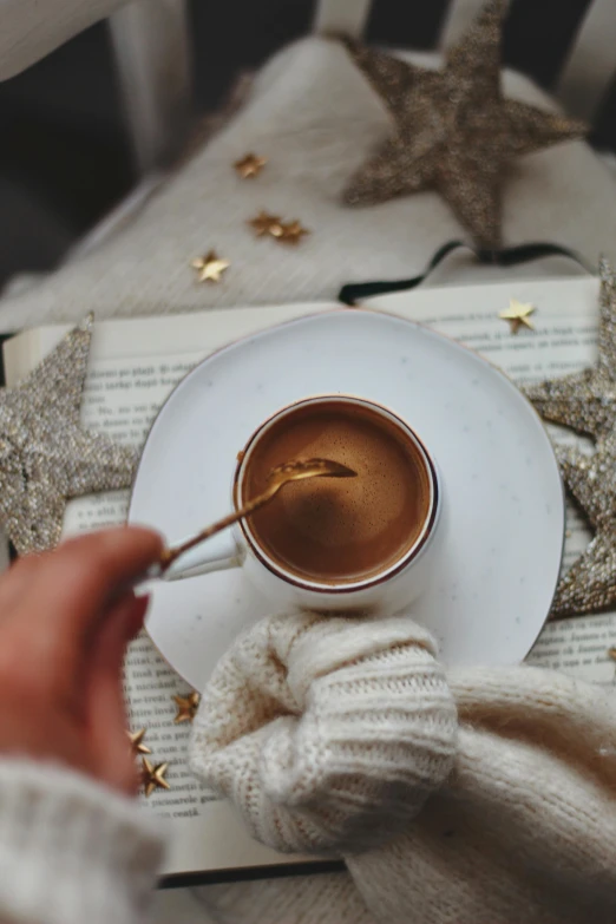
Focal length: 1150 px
Find the depth of the dark ribbon bookmark. 51.4 cm.
Which is further into the scene, the white saucer or the white coffee cup? The white saucer.
Which has the larger depth value, the spot at pixel 343,74 or the spot at pixel 50,637? The spot at pixel 343,74.
Where along the depth axis is the spot at pixel 585,53, counting from the camera? 54.2 cm.
